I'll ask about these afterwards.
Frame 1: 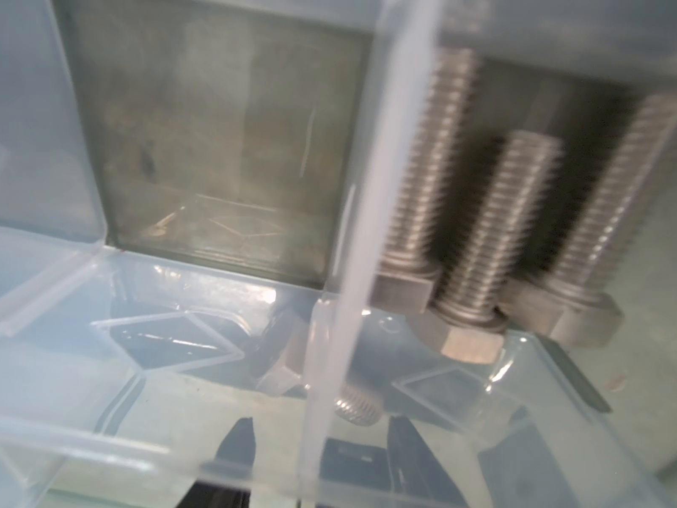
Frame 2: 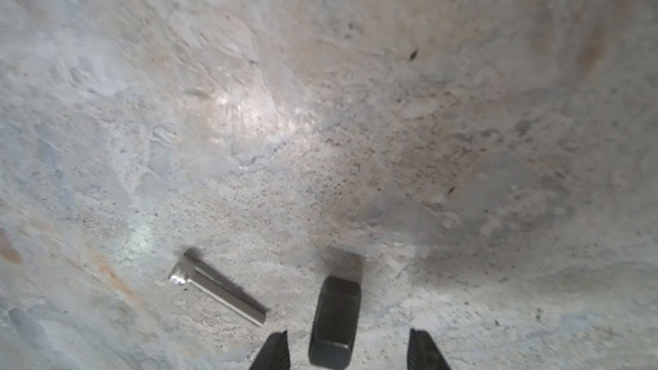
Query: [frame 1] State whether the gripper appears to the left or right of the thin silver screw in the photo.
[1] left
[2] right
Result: 1
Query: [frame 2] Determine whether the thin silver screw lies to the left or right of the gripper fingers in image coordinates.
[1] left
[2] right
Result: 1
